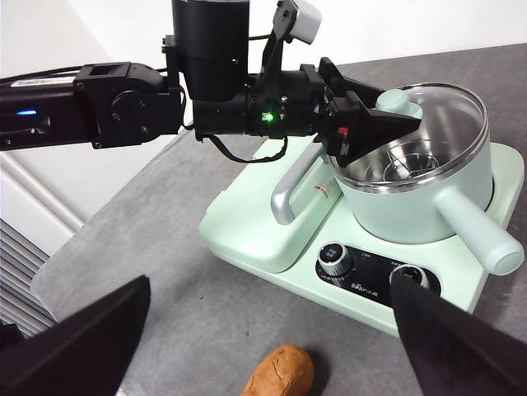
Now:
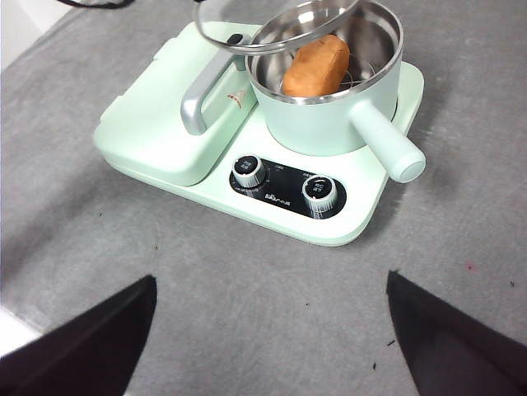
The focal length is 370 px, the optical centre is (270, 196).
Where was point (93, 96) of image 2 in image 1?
[204, 190]
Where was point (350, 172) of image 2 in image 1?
[442, 262]
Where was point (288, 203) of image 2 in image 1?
[376, 294]
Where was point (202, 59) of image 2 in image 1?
[293, 155]
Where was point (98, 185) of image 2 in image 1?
[201, 269]
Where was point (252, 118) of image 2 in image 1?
[338, 207]
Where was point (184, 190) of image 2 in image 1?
[273, 277]
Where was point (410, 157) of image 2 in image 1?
[503, 248]
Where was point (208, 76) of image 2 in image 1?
[296, 171]
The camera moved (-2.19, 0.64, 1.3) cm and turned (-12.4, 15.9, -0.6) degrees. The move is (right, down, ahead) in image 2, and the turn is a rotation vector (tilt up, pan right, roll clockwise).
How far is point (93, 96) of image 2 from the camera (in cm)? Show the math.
Same point in image 1: (204, 190)
Lens distortion: small
Without the rotation = (204, 190) rotated by (12.4, -15.9, 0.6) degrees = (86, 102)
Disparity in x = 86 − 93 = -7 px, too small to triangulate
Depth ≈ 66.9 cm
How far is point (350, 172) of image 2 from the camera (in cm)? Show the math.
Same point in image 1: (442, 262)
Lens distortion: small
Without the rotation = (442, 262) rotated by (12.4, -15.9, 0.6) degrees = (327, 180)
Disparity in x = 327 − 350 = -23 px
Pixels from centre = 327 − 270 = 57 px
Depth = (focal length × move right − pixels from centre × move ahead) ÷ disparity = (370 × (-2.19) − 57 × 1.3) ÷ (-23) = (-810.3 − 74.1) ÷ (-23) = -884.4 ÷ (-23) = 38.5 cm
